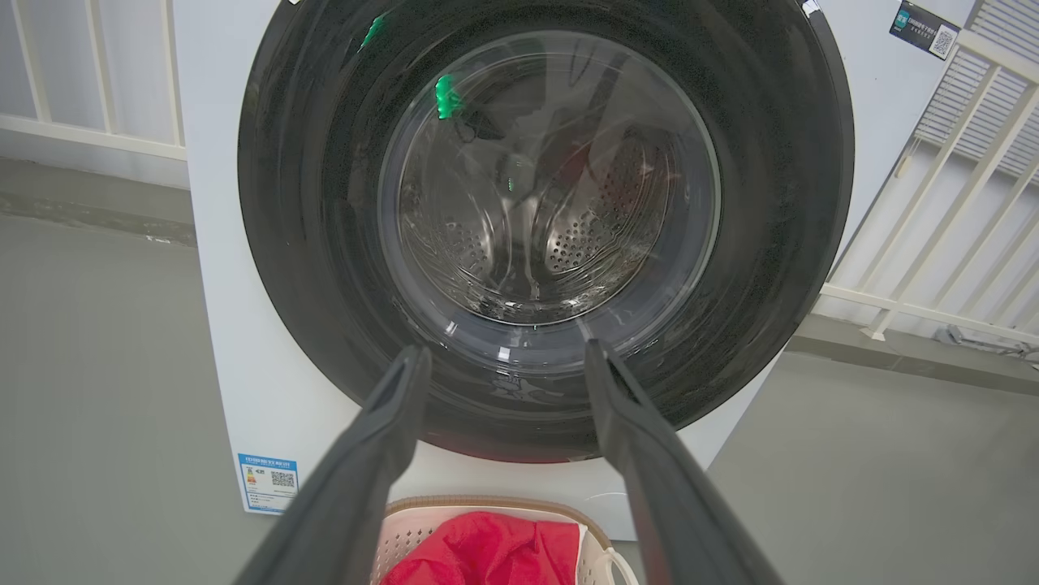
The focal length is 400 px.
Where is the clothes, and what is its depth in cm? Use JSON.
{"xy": [487, 552], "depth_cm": 39.9}
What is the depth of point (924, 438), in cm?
93.7
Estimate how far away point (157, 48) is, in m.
0.76
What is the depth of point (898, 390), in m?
1.08
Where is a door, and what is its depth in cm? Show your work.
Pixel: (771, 204)
Opposite edges: (245, 231), (842, 231)
Apparent size = 842 - 245 = 597 px
Actual size ≈ 44.5 cm
Distance = focal length × actual size / apparent size = 400 × 44.5 / 597 = 29.8 cm
